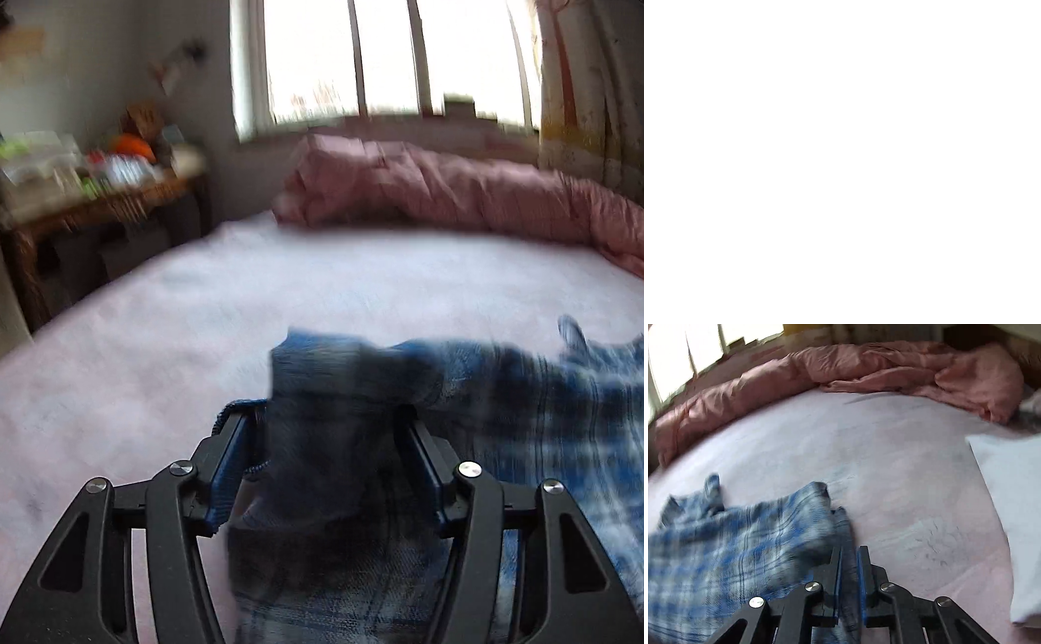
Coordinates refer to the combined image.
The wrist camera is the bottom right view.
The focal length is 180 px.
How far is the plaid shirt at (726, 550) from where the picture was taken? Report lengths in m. Estimated at 0.156m.
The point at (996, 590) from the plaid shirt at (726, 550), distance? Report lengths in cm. I'd say 25.9cm.
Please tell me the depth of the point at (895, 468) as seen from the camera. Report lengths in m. About 0.233m from the camera.
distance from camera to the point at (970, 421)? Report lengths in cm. The camera is 31.1cm from the point at (970, 421).
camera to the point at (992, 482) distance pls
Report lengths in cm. Depth: 15.0cm.
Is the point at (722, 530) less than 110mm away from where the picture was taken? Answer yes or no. No
